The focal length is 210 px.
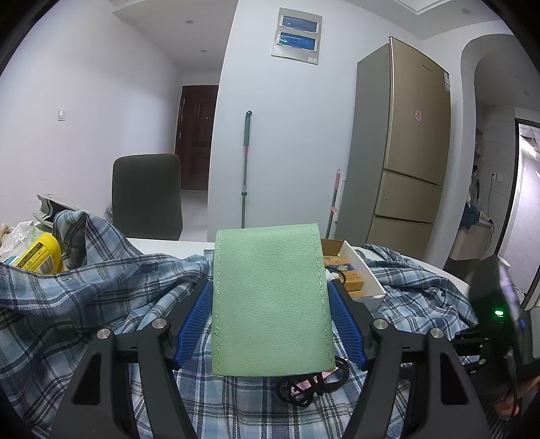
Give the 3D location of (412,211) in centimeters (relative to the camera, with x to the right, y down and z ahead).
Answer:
(83.6, -9.7, 100.4)

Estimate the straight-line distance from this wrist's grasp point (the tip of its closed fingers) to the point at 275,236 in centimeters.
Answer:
3.0

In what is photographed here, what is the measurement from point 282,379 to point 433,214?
54.05 inches

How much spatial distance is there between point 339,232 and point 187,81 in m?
3.92

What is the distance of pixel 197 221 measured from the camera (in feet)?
8.93

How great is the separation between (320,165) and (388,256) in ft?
3.41

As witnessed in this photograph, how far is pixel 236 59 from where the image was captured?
1056 mm

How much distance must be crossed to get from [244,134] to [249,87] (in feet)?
1.10

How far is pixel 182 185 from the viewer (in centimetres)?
385.3

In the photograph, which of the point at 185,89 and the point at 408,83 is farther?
the point at 185,89

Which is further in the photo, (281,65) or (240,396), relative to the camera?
(281,65)

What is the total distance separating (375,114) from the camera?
3.155 feet

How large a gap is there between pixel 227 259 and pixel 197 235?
2320mm

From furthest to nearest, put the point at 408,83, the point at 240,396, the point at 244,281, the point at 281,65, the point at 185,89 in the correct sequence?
the point at 185,89, the point at 281,65, the point at 408,83, the point at 240,396, the point at 244,281

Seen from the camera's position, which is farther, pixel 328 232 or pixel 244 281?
pixel 328 232

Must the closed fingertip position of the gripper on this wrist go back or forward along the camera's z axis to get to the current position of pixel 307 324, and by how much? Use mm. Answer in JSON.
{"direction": "back", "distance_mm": 28}

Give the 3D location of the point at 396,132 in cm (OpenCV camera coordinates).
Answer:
(65.3, -49.0, 83.8)

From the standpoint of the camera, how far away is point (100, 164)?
1.51m

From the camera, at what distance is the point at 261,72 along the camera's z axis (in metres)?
1.11

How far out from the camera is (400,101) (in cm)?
77.3

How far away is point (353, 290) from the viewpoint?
0.34 metres

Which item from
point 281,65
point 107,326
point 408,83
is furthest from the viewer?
point 281,65

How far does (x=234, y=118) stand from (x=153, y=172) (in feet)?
2.23

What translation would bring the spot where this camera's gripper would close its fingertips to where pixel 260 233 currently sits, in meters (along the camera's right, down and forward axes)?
(-0.006, -0.031, 0.005)

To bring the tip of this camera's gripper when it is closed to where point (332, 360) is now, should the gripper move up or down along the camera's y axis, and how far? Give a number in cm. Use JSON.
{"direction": "down", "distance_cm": 3.5}

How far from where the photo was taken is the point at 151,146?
2.63 m

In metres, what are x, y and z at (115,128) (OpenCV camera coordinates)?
(-1.695, -1.093, 1.617)
